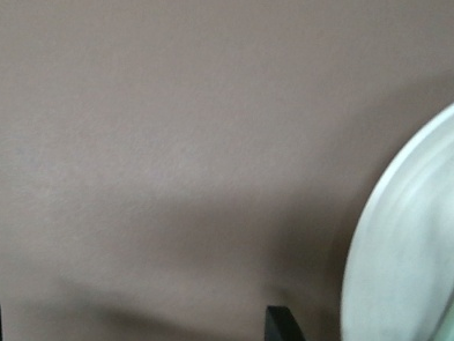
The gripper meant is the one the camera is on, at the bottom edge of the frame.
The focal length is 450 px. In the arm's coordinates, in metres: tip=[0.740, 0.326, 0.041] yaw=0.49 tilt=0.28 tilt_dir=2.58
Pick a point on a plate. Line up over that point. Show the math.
Plate: at (407, 262)
Where the gripper would land: (151, 313)
Gap right in the picture ≈ 0.111 m
Gap up in the picture ≈ 0.021 m
Picture right, in the arm's axes = (cos(yaw), sin(yaw)) = (cos(0.49), sin(0.49)) = (0.882, 0.471)
Picture up, in the arm's axes = (-sin(yaw), cos(yaw)) = (-0.471, 0.882)
Move = gap right × picture right + gap up × picture up = 0.111 × (0.882, 0.471) + 0.021 × (-0.471, 0.882) = (0.088, 0.071) m
New position = tip + move = (0.740, 0.326) + (0.088, 0.071) = (0.828, 0.397) m
Length of the move = √(0.088² + 0.071²) = 0.113 m
Lined up to begin with (within 0.02 m)? 0.113 ≥ 0.02, so no
